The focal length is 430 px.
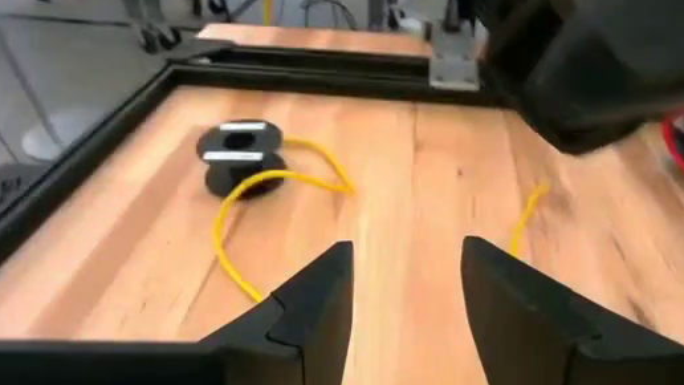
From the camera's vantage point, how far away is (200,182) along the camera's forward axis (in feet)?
1.199

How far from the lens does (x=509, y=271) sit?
0.265 feet

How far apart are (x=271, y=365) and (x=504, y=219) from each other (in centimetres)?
30.7

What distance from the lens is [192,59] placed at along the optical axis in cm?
49.6

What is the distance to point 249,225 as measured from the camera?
0.326 metres

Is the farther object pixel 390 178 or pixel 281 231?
pixel 390 178

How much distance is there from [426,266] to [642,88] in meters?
0.223

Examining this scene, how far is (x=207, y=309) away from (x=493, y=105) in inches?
13.26

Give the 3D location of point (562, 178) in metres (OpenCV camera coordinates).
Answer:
(0.190, -0.012, 0.356)

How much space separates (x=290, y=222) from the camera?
32.7 cm

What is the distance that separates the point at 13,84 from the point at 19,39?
614 mm

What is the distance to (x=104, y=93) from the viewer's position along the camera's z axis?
200.1cm

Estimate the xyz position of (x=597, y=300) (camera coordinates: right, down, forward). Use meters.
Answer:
(0.165, 0.070, 0.266)

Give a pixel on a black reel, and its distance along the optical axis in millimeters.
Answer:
(243,159), 330 millimeters

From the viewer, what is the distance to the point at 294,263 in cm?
29.8

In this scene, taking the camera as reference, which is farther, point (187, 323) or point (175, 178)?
point (175, 178)

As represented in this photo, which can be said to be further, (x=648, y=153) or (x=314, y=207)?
(x=648, y=153)

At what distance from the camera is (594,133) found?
0.157m
